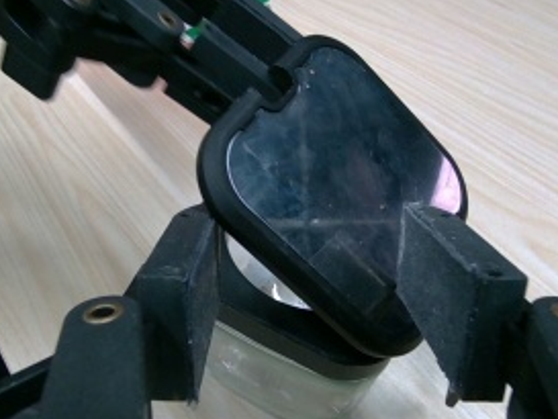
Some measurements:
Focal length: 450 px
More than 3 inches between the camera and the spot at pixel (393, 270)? Yes.
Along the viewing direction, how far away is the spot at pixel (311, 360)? 5.3 inches.
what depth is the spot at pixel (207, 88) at 4.9 inches.
